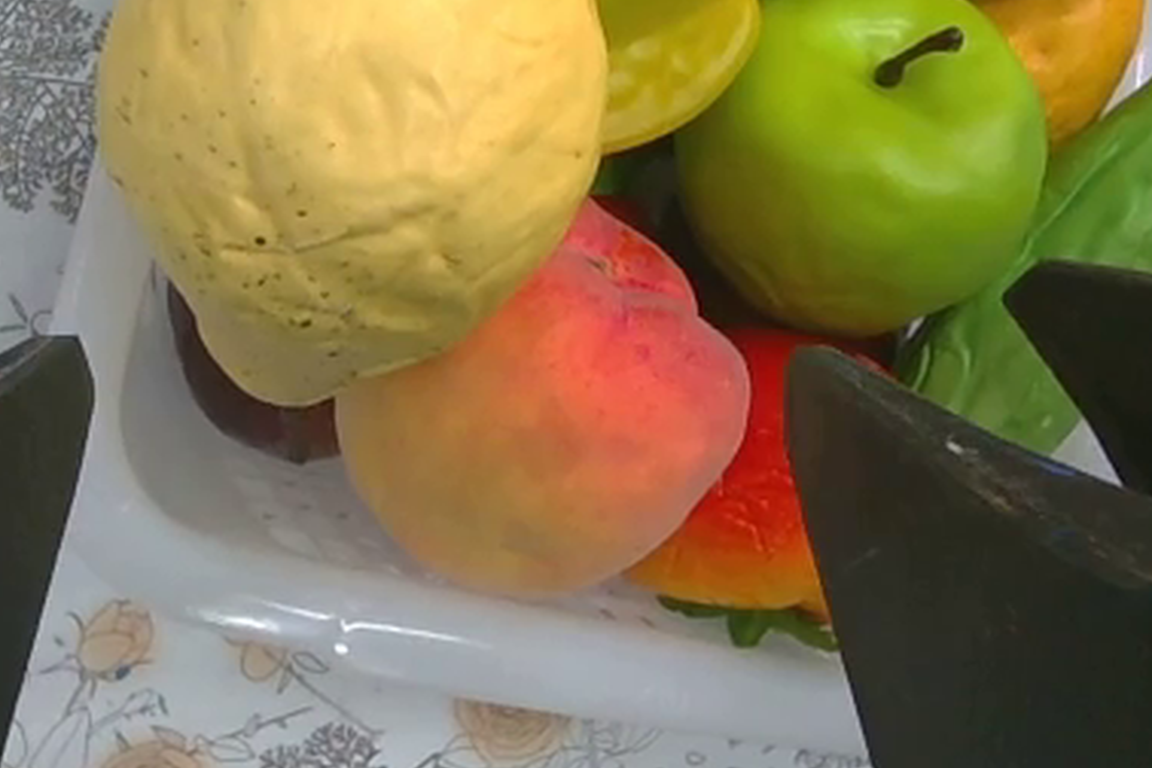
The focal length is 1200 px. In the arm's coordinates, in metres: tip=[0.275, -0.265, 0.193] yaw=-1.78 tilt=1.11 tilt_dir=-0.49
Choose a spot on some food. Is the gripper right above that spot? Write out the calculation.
Food: pixel (864, 175)
Where the gripper would land: (345, 380)
Gap right in the image: about 0.111 m
Gap up in the image: about 0.043 m
Image right, in the arm's axes = (cos(yaw), sin(yaw)) = (cos(-1.78), sin(-1.78)) = (-0.208, -0.978)
Image up, in the arm's axes = (-sin(yaw), cos(yaw)) = (0.978, -0.208)
Move = gap right * image right + gap up * image up = 0.111 * (-0.208, -0.978) + 0.043 * (0.978, -0.208) = (0.019, -0.118) m
Goal = tip + move = (0.275, -0.265) + (0.019, -0.118) = (0.294, -0.383) m
Length of the move = sqrt(0.019^2 + (-0.118)^2) = 0.120 m
Lined up (within 0.02 m)? 0.120 >= 0.02, so no
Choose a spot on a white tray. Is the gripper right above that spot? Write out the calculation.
White tray: pixel (211, 531)
Where the gripper would land: (345, 380)
Gap right in the image: about -0.004 m
Gap up in the image: about -0.024 m
Image right, in the arm's axes = (cos(yaw), sin(yaw)) = (cos(-1.78), sin(-1.78)) = (-0.208, -0.978)
Image up, in the arm's axes = (-sin(yaw), cos(yaw)) = (0.978, -0.208)
Move = gap right * image right + gap up * image up = -0.004 * (-0.208, -0.978) + (-0.024) * (0.978, -0.208) = (-0.023, 0.009) m
Goal = tip + move = (0.275, -0.265) + (-0.023, 0.009) = (0.252, -0.256) m
Length of the move = sqrt((-0.023)^2 + 0.009^2) = 0.025 m
Lined up (within 0.02 m)? 0.025 >= 0.02, so no
